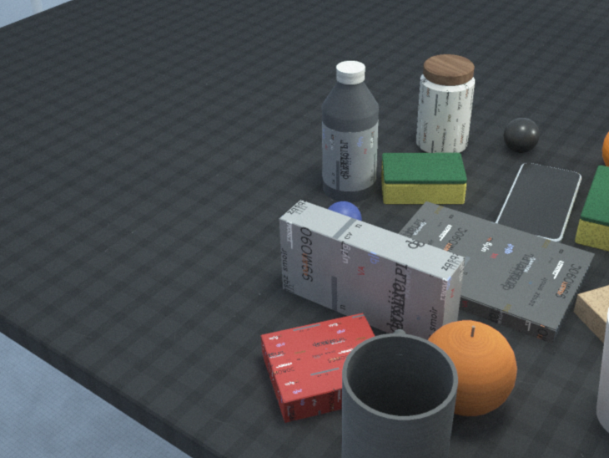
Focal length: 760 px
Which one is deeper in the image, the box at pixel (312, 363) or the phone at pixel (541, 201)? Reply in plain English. The phone.
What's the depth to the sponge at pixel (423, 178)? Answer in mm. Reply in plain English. Approximately 848mm.
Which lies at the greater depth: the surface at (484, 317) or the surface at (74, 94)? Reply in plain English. The surface at (74, 94) sits farther back.
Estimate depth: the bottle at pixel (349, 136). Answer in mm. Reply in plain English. Approximately 822mm.
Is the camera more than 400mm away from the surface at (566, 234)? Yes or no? Yes.
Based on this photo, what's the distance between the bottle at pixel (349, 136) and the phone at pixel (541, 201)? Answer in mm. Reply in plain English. About 227mm apart.
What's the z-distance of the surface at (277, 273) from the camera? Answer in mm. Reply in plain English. Roughly 776mm.
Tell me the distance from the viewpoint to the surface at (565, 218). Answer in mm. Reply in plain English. Somewhere near 825mm.
